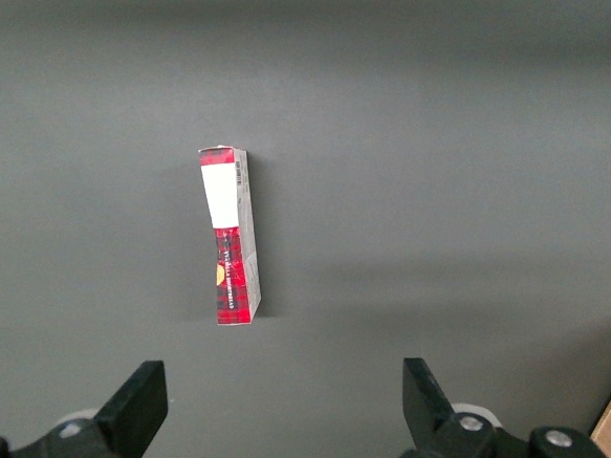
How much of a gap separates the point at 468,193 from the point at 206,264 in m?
0.360

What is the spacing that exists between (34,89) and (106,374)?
1.289 feet

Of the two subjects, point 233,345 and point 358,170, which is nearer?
point 358,170

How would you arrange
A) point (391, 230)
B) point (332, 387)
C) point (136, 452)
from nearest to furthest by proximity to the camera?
point (136, 452) < point (391, 230) < point (332, 387)

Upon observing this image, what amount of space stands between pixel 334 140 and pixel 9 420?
0.616 m

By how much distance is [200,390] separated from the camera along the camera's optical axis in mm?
580

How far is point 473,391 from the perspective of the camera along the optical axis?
23.00 inches

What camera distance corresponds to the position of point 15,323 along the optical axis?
1.854ft

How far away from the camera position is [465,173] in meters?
0.520

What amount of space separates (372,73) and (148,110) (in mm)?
284

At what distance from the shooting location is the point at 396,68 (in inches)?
19.64

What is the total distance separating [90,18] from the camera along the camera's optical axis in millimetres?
495

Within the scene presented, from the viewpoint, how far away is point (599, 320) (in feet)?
1.813

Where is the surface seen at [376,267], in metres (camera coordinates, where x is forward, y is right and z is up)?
(0.545, 0.096, -0.052)

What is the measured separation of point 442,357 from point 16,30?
0.696 m

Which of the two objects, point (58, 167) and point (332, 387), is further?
point (332, 387)

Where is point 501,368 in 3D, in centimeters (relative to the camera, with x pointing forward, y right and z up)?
(56.9, 27.9, -19.8)

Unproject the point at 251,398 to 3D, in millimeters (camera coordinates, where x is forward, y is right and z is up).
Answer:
(582, -78, -244)

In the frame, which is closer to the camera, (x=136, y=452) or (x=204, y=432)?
(x=136, y=452)

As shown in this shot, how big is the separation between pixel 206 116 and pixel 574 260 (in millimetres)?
521

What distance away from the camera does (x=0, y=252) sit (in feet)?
1.794

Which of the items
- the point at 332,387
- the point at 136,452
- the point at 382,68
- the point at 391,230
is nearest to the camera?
the point at 136,452

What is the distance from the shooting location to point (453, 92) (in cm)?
50.3
